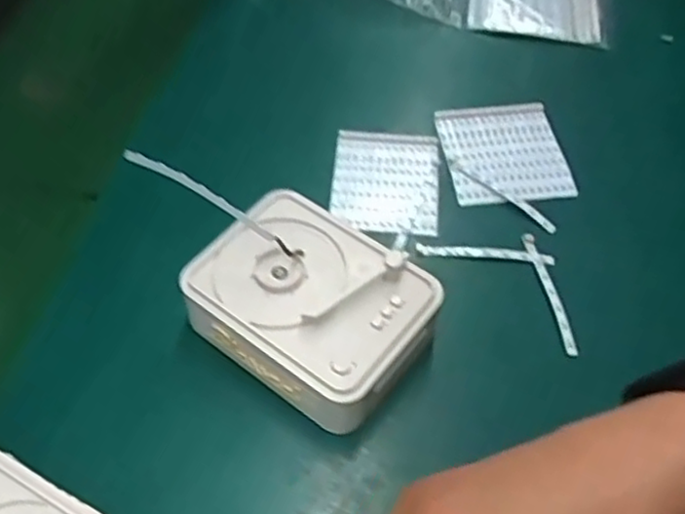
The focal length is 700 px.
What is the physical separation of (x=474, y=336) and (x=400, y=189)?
12.0 cm

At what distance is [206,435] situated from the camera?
15.16 inches

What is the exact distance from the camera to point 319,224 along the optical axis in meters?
0.416

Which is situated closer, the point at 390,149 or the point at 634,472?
the point at 634,472

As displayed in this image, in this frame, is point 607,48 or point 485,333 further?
point 607,48

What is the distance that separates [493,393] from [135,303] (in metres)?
0.233

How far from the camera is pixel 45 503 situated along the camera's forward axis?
31.1cm

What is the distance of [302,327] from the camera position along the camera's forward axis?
1.205 ft

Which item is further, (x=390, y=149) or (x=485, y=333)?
(x=390, y=149)

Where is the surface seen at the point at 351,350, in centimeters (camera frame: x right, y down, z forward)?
(0.5, 4.9, 36.5)

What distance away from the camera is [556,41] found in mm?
592

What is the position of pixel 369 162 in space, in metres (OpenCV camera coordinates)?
(0.019, -0.067, 0.504)

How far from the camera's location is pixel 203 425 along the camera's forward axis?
1.275ft

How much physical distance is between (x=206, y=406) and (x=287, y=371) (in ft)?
0.215

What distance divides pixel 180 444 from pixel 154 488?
2.8cm

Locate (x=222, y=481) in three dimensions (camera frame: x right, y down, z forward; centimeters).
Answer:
(-6.5, 12.1, 36.7)

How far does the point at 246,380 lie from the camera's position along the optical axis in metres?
0.401

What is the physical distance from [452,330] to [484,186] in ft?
0.381

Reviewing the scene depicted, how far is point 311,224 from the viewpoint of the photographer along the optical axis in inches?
16.32

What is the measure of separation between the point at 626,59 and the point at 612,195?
121 mm

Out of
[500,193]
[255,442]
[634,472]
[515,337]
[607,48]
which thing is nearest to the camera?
[634,472]

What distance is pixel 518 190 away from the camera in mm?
492

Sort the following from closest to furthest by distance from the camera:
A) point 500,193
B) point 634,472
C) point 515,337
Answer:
point 634,472 < point 515,337 < point 500,193
